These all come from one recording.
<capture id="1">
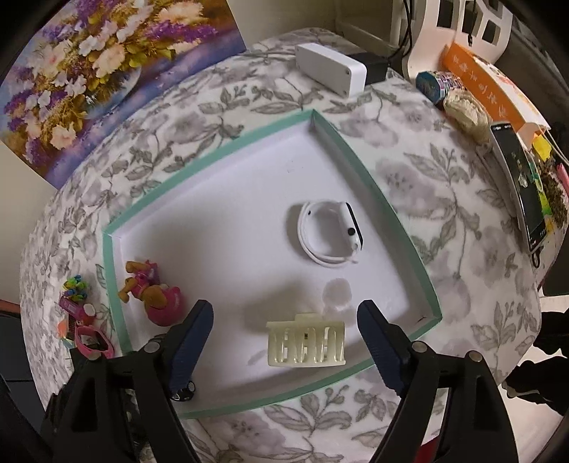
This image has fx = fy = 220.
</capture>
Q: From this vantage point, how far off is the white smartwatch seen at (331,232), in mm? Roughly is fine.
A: About 185 mm
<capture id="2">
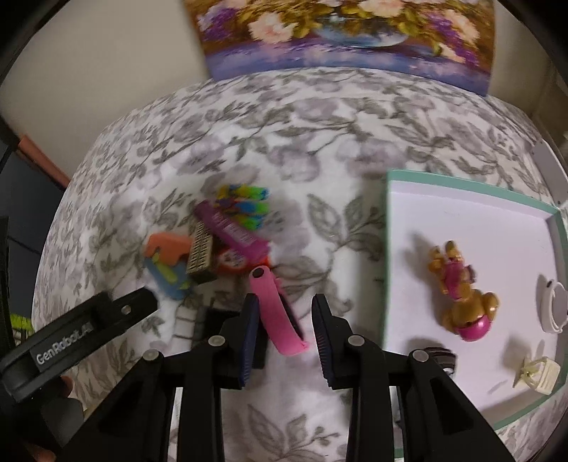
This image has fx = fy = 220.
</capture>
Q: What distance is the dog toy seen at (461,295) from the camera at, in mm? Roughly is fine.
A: About 104 mm
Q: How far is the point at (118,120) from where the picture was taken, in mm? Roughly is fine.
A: About 444 mm
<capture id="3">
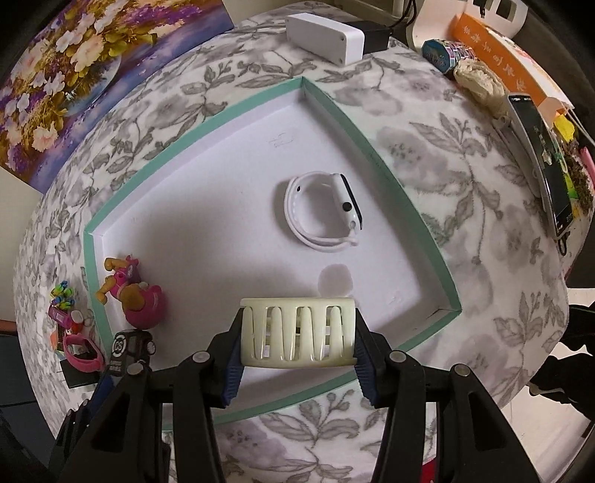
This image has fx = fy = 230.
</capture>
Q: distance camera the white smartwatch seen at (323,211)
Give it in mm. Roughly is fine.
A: About 164 mm
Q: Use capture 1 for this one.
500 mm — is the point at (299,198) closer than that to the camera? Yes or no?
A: Yes
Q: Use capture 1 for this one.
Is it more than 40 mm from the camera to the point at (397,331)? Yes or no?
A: Yes
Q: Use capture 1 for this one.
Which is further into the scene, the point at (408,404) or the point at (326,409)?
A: The point at (326,409)
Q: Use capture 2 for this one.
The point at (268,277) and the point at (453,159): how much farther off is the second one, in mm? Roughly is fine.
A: About 40 mm
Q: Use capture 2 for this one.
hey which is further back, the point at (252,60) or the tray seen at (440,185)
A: The point at (252,60)
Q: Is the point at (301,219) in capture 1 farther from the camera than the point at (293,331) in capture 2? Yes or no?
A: Yes
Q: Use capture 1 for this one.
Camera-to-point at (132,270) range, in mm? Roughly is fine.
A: About 178 mm
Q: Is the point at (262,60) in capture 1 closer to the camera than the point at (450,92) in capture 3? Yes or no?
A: No
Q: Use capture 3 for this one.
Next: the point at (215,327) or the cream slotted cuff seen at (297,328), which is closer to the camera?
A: The cream slotted cuff seen at (297,328)
